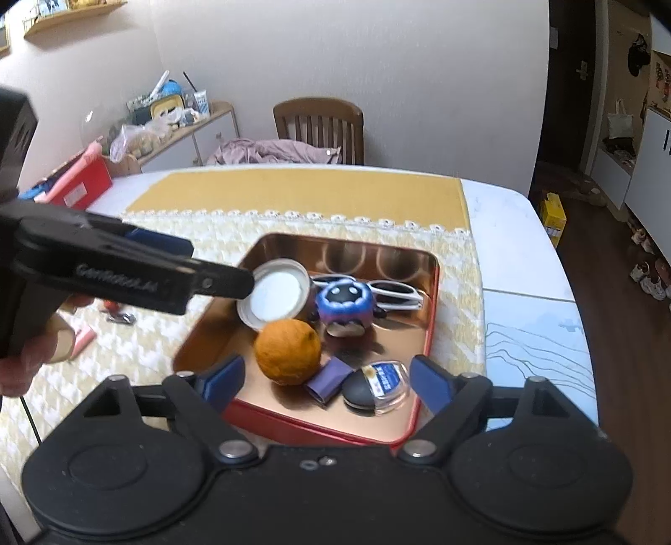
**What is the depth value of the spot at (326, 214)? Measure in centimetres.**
45.2 centimetres

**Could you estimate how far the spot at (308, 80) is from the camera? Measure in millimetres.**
1030 millimetres

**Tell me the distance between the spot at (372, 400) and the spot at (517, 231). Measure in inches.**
13.3 inches

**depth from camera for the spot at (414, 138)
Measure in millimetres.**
1100 millimetres

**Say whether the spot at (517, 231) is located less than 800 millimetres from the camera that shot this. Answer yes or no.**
yes

